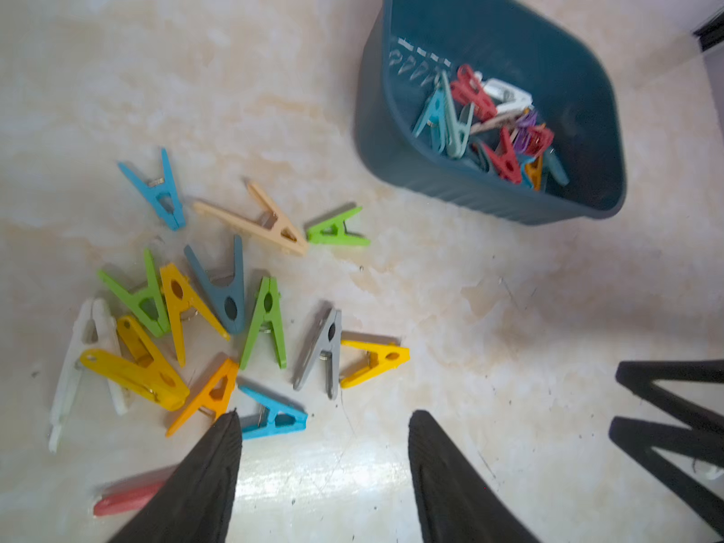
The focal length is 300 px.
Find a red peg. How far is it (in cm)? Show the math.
Location: (466, 89)
Edge pixels: (457, 75), (486, 120)
Size in pixels = √((486 − 457)² + (120 − 75)²) = 54 px
Actual size ≈ 5.1 cm
Distance from the camera = focal length × actual size ÷ size in pixels = 300 × 5.1 ÷ 54 = 28.3 cm
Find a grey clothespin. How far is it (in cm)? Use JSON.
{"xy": [327, 344], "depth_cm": 21.0}
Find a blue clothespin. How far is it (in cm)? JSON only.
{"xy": [158, 191], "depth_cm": 18.8}
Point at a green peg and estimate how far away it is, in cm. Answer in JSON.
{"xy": [267, 311], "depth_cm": 19.9}
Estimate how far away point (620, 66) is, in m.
0.428
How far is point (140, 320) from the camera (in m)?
0.176
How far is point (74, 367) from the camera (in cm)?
16.1
